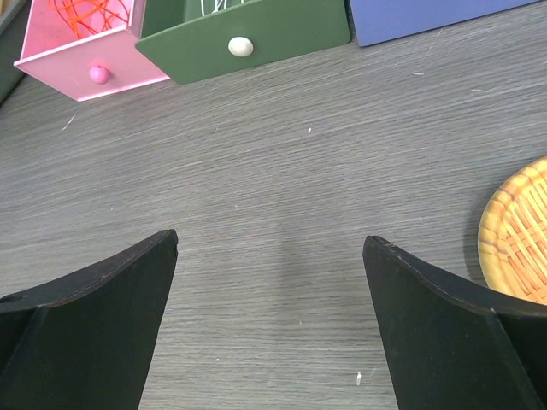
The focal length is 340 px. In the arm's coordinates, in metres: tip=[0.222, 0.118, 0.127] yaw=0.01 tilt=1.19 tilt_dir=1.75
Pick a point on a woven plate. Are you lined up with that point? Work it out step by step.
Woven plate: pixel (514, 222)
Going straight down, the gripper lands at: (330, 268)
Gap right in the image: about 0.117 m
Gap up in the image: about 0.022 m
Image right, in the arm's axes = (cos(yaw), sin(yaw)) = (cos(0.01), sin(0.01)) = (1.000, 0.010)
Image up, in the arm's axes = (-sin(yaw), cos(yaw)) = (-0.010, 1.000)
Move = gap right * image right + gap up * image up = 0.117 * (1.000, 0.010) + 0.022 * (-0.010, 1.000) = (0.117, 0.023) m
Goal = tip + move = (0.222, 0.118) + (0.117, 0.023) = (0.339, 0.141) m
Length of the move = sqrt(0.117^2 + 0.023^2) = 0.119 m
Lined up (within 0.02 m)? 0.119 >= 0.02, so no
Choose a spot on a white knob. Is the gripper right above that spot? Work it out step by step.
White knob: pixel (240, 46)
Going straight down, the gripper lands at: (330, 268)
Gap right in the image: about -0.058 m
Gap up in the image: about 0.185 m
Image right, in the arm's axes = (cos(yaw), sin(yaw)) = (cos(0.01), sin(0.01)) = (1.000, 0.010)
Image up, in the arm's axes = (-sin(yaw), cos(yaw)) = (-0.010, 1.000)
Move = gap right * image right + gap up * image up = -0.058 * (1.000, 0.010) + 0.185 * (-0.010, 1.000) = (-0.060, 0.184) m
Goal = tip + move = (0.222, 0.118) + (-0.060, 0.184) = (0.162, 0.302) m
Length of the move = sqrt((-0.060)^2 + 0.184^2) = 0.194 m
Lined up (within 0.02 m)? 0.194 >= 0.02, so no
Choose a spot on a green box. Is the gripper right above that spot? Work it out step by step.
Green box: pixel (183, 42)
Going straight down, the gripper lands at: (330, 268)
Gap right in the image: about -0.106 m
Gap up in the image: about 0.191 m
Image right, in the arm's axes = (cos(yaw), sin(yaw)) = (cos(0.01), sin(0.01)) = (1.000, 0.010)
Image up, in the arm's axes = (-sin(yaw), cos(yaw)) = (-0.010, 1.000)
Move = gap right * image right + gap up * image up = -0.106 * (1.000, 0.010) + 0.191 * (-0.010, 1.000) = (-0.108, 0.190) m
Goal = tip + move = (0.222, 0.118) + (-0.108, 0.190) = (0.114, 0.308) m
Length of the move = sqrt((-0.108)^2 + 0.190^2) = 0.219 m
Lined up (within 0.02 m)? 0.219 >= 0.02, so no
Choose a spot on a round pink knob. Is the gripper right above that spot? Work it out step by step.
Round pink knob: pixel (99, 74)
Going straight down, the gripper lands at: (330, 268)
Gap right in the image: about -0.220 m
Gap up in the image: about 0.198 m
Image right, in the arm's axes = (cos(yaw), sin(yaw)) = (cos(0.01), sin(0.01)) = (1.000, 0.010)
Image up, in the arm's axes = (-sin(yaw), cos(yaw)) = (-0.010, 1.000)
Move = gap right * image right + gap up * image up = -0.220 * (1.000, 0.010) + 0.198 * (-0.010, 1.000) = (-0.222, 0.196) m
Goal = tip + move = (0.222, 0.118) + (-0.222, 0.196) = (0.000, 0.314) m
Length of the move = sqrt((-0.222)^2 + 0.196^2) = 0.296 m
Lined up (within 0.02 m)? 0.296 >= 0.02, so no
